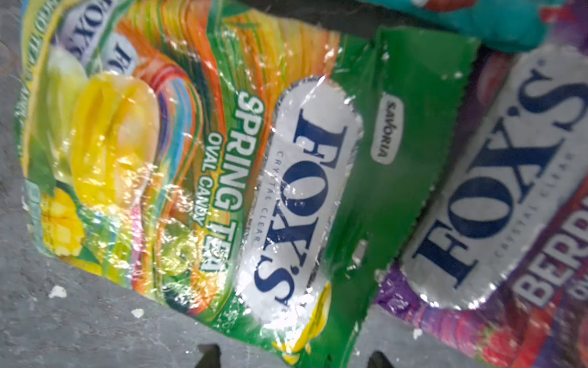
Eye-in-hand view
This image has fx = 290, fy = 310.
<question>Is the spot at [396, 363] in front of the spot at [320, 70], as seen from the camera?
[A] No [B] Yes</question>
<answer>[A] No</answer>
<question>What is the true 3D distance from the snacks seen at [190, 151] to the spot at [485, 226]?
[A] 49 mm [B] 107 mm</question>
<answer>[B] 107 mm</answer>
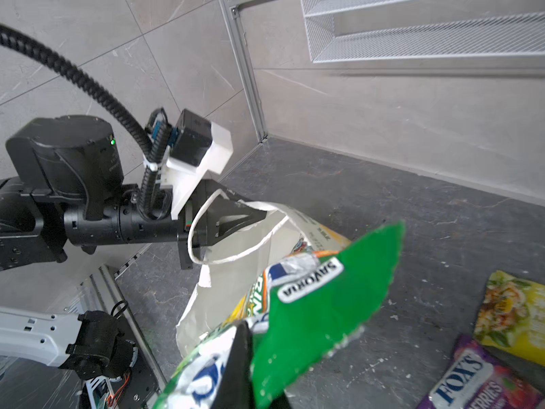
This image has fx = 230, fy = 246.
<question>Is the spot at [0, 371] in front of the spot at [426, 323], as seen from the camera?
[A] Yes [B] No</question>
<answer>[B] No</answer>
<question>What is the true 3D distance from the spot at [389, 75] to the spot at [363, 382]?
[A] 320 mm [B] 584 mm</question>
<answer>[B] 584 mm</answer>
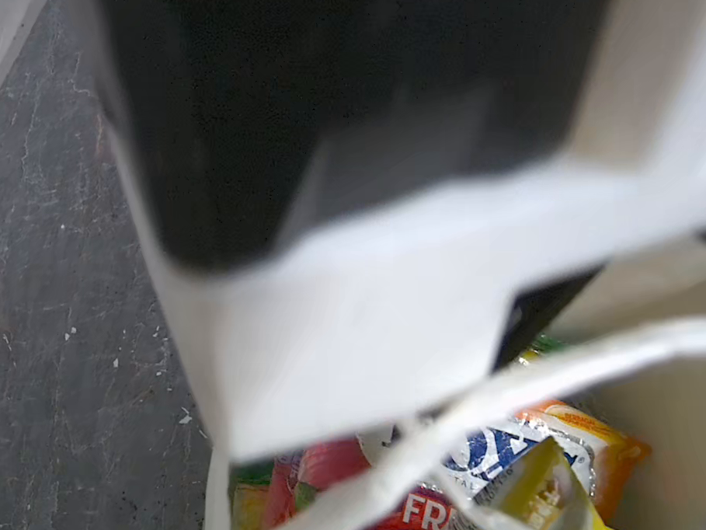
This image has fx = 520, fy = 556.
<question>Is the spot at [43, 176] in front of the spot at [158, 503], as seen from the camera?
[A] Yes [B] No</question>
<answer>[B] No</answer>
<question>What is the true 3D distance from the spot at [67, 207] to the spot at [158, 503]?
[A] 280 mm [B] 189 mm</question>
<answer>[A] 280 mm</answer>
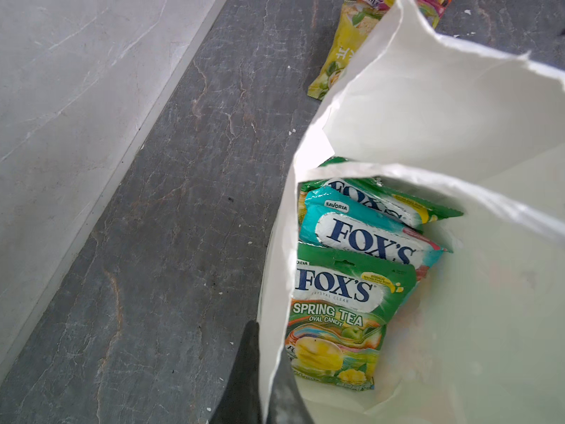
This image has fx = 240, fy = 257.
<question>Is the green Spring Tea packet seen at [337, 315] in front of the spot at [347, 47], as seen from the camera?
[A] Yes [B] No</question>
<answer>[A] Yes</answer>
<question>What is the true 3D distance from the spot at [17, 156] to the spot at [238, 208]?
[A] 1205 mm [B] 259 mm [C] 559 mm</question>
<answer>[B] 259 mm</answer>
